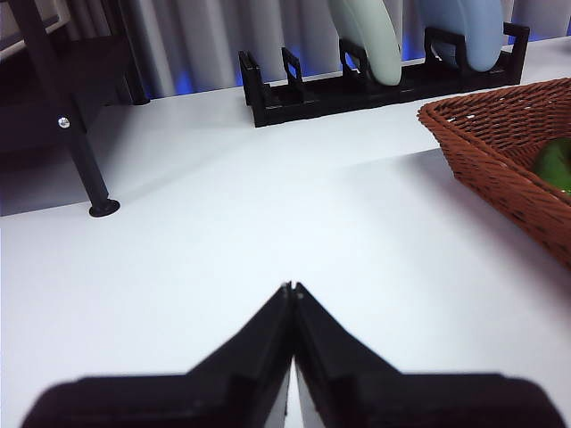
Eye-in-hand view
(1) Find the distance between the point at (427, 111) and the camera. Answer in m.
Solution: About 0.364 m.
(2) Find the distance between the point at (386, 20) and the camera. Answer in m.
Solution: About 0.493 m.
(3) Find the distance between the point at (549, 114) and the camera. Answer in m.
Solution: About 0.395 m.
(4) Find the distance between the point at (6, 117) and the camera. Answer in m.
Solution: About 0.333 m.
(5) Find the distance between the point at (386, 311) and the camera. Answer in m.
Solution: About 0.257 m.
